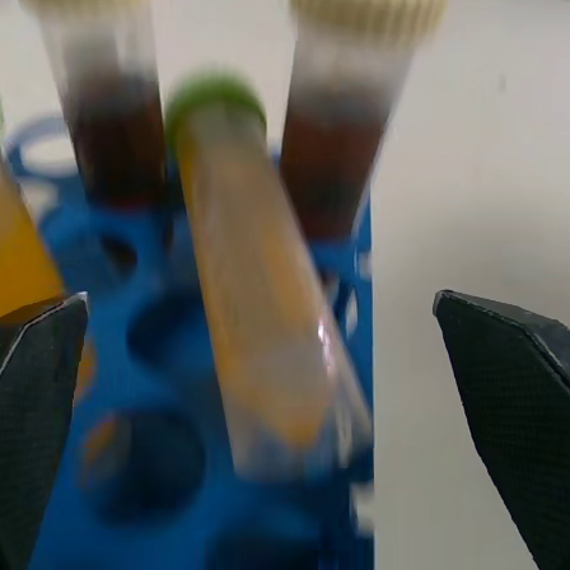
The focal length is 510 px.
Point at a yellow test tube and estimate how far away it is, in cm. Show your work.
Pixel: (260, 295)
Opposite edges: (201, 287), (312, 265)
Span in pixels = √((312 - 201)² + (287 - 265)²) = 113 px
Real span ≈ 2.7 cm
Depth = focal length · real span / span in pixels = 510 · 2.7 / 113 = 12.2 cm
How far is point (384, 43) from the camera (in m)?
0.114
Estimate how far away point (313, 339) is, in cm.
10.4
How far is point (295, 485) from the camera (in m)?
0.107
